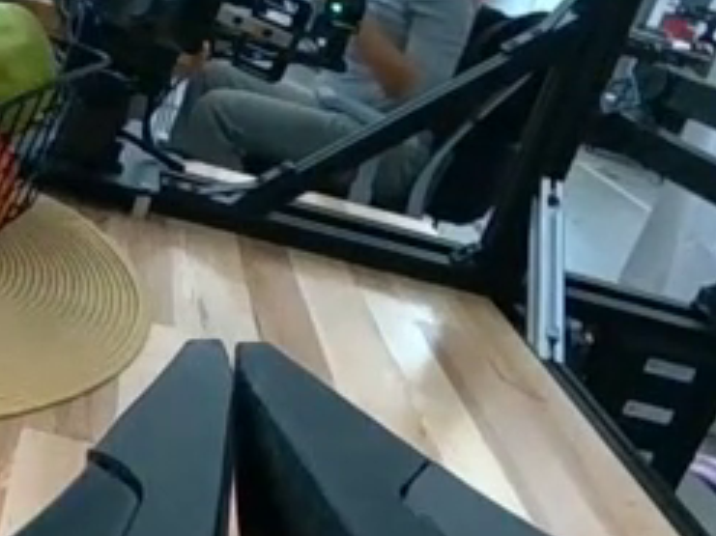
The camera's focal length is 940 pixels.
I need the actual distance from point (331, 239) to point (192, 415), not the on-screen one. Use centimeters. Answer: approx. 70.7 cm
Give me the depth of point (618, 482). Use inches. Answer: approx. 23.5 in
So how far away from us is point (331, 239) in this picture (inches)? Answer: approx. 31.1 in
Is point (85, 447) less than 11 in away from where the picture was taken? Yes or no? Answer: no
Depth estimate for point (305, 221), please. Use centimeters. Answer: approx. 81.7 cm
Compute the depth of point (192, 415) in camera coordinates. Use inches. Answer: approx. 3.3 in
